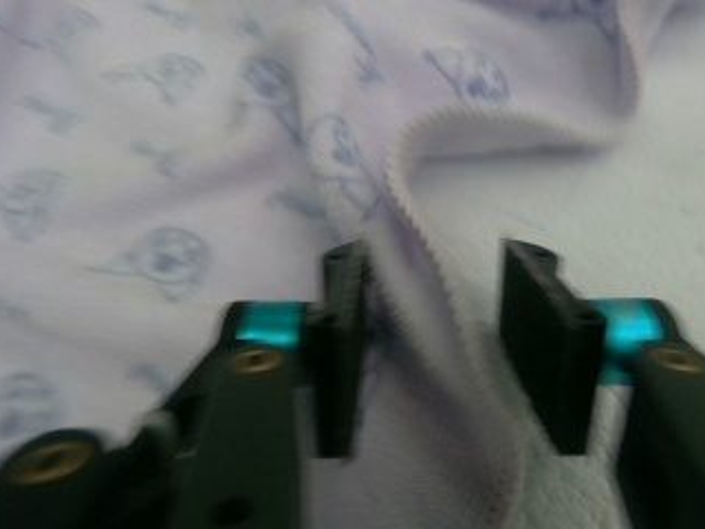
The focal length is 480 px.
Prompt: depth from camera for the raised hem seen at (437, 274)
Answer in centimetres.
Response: 9.8 cm.

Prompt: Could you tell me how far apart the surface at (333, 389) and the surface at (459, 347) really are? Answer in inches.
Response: 1.1 in.

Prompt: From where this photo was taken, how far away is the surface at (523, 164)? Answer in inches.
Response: 5.1 in.

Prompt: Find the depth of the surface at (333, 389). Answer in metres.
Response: 0.077 m.

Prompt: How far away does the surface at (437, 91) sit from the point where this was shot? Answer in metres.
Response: 0.137 m.

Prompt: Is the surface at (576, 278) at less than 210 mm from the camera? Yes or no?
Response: Yes.

